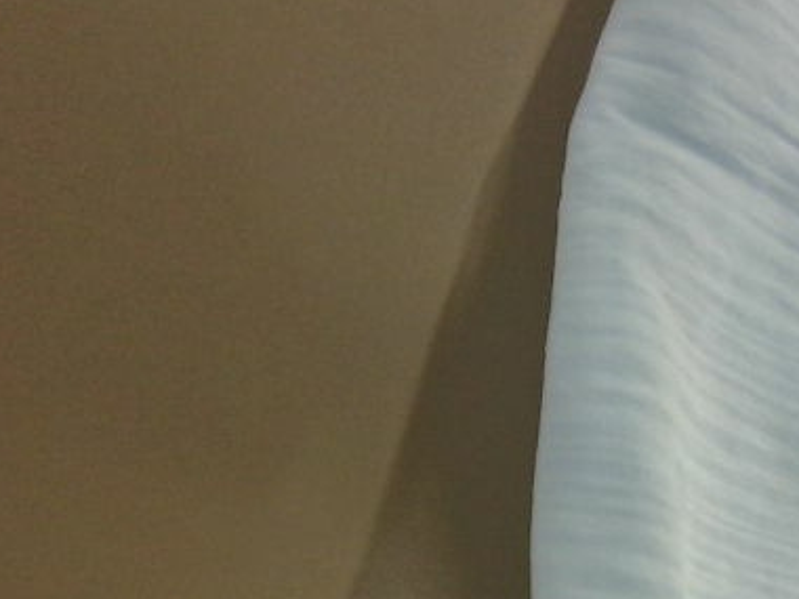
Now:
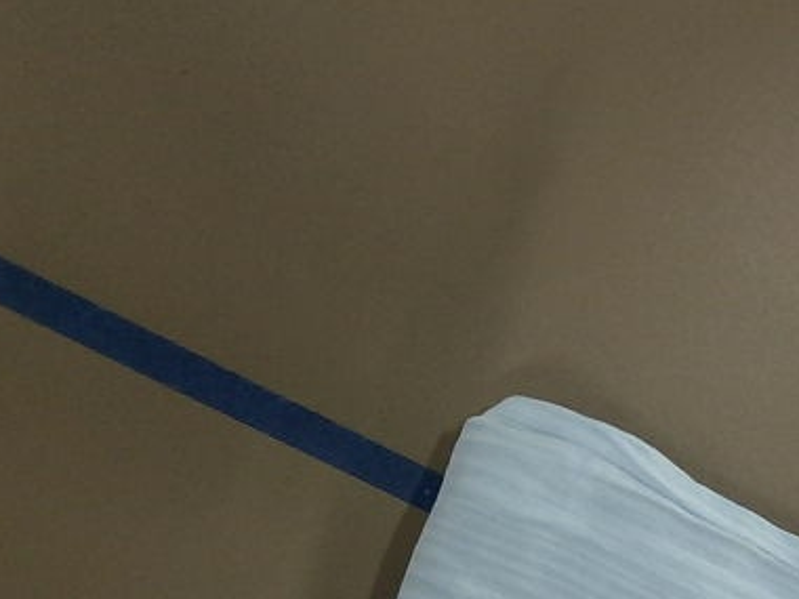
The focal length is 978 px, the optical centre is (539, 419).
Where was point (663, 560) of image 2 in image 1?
out of view
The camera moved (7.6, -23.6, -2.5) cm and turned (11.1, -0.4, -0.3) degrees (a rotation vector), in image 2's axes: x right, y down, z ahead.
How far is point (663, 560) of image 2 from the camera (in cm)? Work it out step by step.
Same point in image 1: out of view, so can't triangulate
Depth by eye ≈ 24.3 cm
